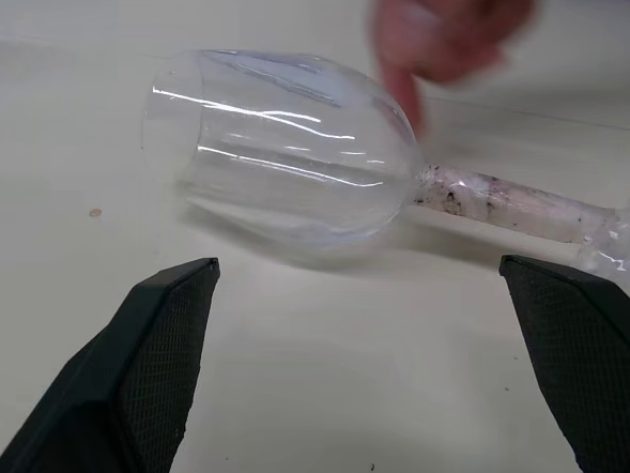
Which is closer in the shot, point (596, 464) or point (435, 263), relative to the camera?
point (596, 464)

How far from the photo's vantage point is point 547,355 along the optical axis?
0.084 m

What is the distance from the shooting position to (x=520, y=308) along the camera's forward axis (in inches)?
3.82

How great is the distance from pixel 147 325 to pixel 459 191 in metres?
0.124

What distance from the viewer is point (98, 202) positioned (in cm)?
18.5

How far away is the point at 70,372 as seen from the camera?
0.061 m

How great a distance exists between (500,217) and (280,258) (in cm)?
8.7

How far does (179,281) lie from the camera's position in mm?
81

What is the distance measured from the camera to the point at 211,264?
100 millimetres

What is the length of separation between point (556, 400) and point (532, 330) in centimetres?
1.5

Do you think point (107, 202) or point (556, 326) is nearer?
point (556, 326)

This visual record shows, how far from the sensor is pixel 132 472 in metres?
0.064

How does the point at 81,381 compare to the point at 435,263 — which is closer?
the point at 81,381

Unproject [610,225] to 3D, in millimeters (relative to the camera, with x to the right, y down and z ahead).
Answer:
(107, -4, 151)

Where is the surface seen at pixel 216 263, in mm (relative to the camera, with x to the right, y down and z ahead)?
(-24, 7, 103)

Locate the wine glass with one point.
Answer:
[292, 146]

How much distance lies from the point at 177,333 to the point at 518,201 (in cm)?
12.7

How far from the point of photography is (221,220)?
0.189 meters
